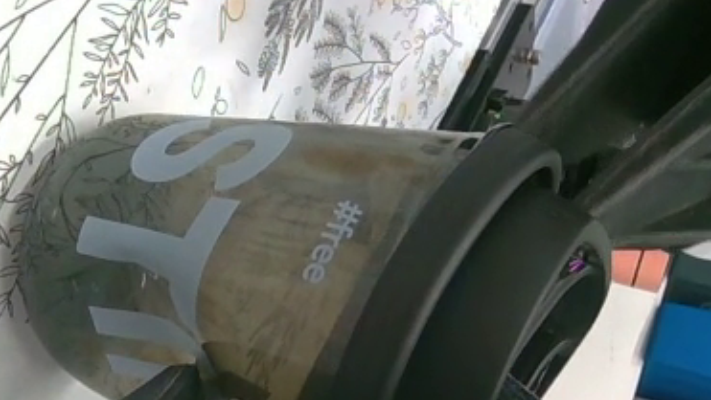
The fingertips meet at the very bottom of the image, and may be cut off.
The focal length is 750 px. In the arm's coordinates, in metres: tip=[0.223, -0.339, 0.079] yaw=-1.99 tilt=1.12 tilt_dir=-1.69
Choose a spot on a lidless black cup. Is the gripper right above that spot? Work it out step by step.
Lidless black cup: at (284, 257)
Going straight down, the gripper lands at: (57, 286)
Error right in the picture: about -0.010 m (as if seen from straight overhead; perspective puts the point's pixel right of the landing spot)
Error up in the picture: about 0.034 m
Picture right, in the arm's axes = (cos(yaw), sin(yaw)) = (cos(-1.99), sin(-1.99)) = (-0.407, -0.913)
Picture up, in the arm's axes = (-sin(yaw), cos(yaw)) = (0.913, -0.407)
Move = error right * picture right + error up * picture up = -0.010 * (-0.407, -0.913) + 0.034 * (0.913, -0.407) = (0.035, -0.005) m
New position = tip + move = (0.223, -0.339) + (0.035, -0.005) = (0.258, -0.344) m
Distance to move = sqrt(0.035^2 + (-0.005)^2) = 0.035 m
Lined up (within 0.02 m)? 0.035 >= 0.02, so no
